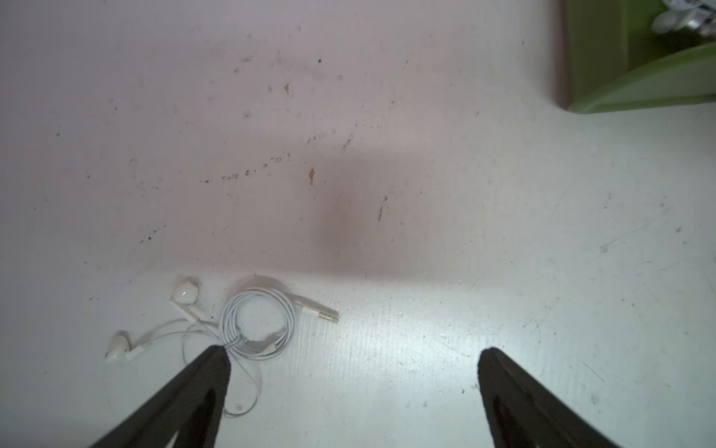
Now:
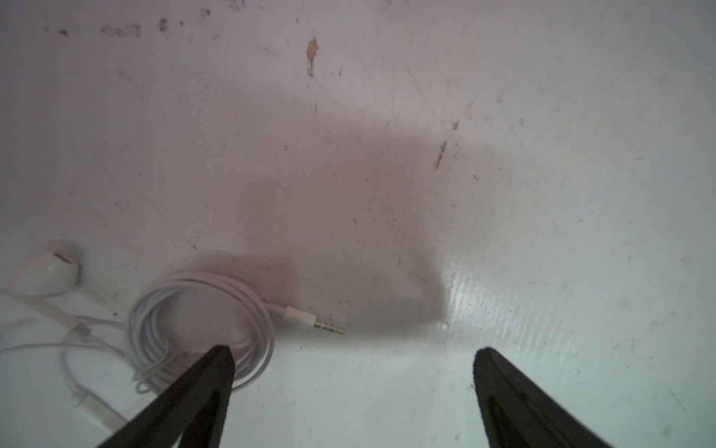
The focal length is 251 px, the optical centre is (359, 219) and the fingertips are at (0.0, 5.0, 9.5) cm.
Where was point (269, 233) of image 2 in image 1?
[293, 263]
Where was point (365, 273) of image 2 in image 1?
[347, 283]
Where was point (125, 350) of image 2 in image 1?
[219, 336]
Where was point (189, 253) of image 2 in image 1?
[252, 278]
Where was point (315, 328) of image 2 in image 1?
[320, 320]
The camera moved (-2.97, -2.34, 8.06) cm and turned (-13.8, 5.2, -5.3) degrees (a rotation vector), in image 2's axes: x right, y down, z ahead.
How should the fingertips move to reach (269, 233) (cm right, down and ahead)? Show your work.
Same point in image 1: (293, 263)
Lens distortion: small, but non-square pixels can throw off triangulation
Depth by eye: about 9.6 cm
Right of the camera = (x - centre x) * depth / focal length = (269 - 359) * 9.6 / 251 = -3.4 cm
Down from the camera = (y - centre y) * depth / focal length = (233 - 219) * 9.6 / 251 = 0.5 cm
Offset = (right, down, depth) - fingertips = (-3.4, 0.5, 9.6) - (0.0, 5.0, 9.5) = (-3.4, -4.5, 0.1) cm
If I closed now, would that point be between the fingertips? no
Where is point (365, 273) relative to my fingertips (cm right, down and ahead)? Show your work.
Same point in image 1: (347, 283)
Lens distortion: small
Without the rotation = (347, 283) rotated by (13.8, -5.2, 5.3) degrees = (322, 219)
Shift in y = 219 - 273 = -54 px
Pixels from centre = 219 - 219 = 0 px
Depth = (focal length * move down - pixels from centre * move ahead) / shift = (251 * (-2.34) - 0 * 8.06) / (-54) = (-587.34 - 0) / (-54) = -587.34 / (-54) = 10.9 cm
Right of the camera: about 0.3 cm
Down from the camera: about 2.2 cm
Offset = (right, down, depth) - fingertips = (0.3, 2.2, 10.9) - (0.0, 5.0, 9.5) = (0.3, -2.8, 1.4) cm
If I closed now, would that point be between the fingertips? no
